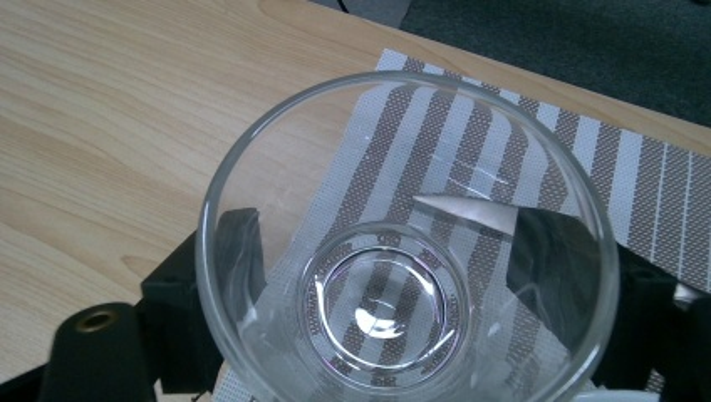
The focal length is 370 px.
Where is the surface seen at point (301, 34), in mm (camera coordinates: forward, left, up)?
(222, 33, 102)

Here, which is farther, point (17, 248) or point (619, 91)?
point (619, 91)

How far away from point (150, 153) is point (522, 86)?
20.9 cm

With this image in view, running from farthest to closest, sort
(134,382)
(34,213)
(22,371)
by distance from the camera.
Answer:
(34,213) > (22,371) > (134,382)

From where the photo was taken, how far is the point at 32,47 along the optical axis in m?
0.216

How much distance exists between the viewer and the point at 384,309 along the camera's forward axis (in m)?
0.143

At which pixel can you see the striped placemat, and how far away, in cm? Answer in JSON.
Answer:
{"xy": [644, 183], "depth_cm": 18.7}

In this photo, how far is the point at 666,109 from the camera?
1017 mm

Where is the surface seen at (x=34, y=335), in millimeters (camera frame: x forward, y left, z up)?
(159, 141, -59)

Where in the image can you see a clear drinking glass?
(403, 243)

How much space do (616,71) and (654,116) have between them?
1.094 meters

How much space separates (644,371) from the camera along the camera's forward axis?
0.068 meters

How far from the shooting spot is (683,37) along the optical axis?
1.091 metres

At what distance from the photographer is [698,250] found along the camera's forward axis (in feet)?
0.574

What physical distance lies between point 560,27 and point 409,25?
46.2cm

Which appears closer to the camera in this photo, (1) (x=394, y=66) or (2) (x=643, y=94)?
(1) (x=394, y=66)

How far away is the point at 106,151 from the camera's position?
7.54 inches

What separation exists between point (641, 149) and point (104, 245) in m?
0.279

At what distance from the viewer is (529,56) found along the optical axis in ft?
3.523
